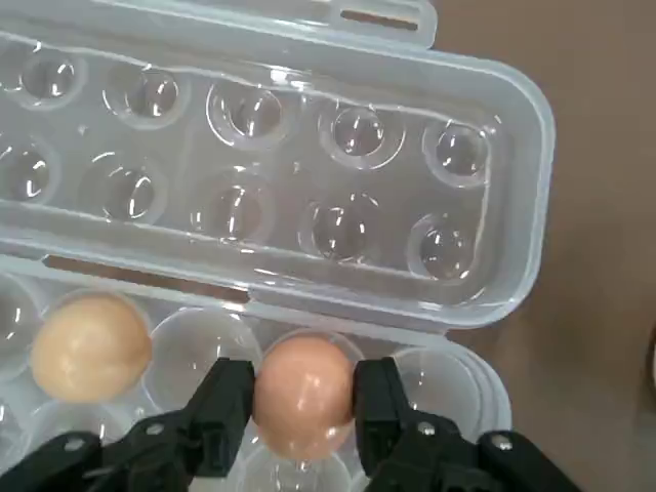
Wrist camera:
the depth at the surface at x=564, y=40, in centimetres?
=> ~18.0 centimetres
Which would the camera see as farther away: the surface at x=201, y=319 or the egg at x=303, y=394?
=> the surface at x=201, y=319
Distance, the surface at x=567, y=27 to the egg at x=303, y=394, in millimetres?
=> ~196 millimetres
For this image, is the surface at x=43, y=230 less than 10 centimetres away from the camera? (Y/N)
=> N
